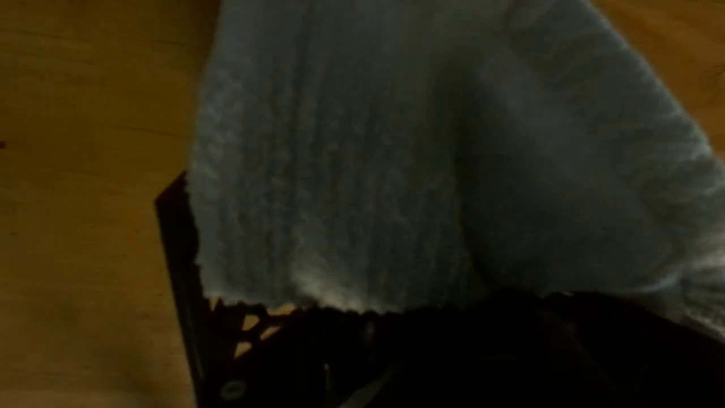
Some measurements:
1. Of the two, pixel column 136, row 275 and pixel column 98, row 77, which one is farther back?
pixel column 136, row 275
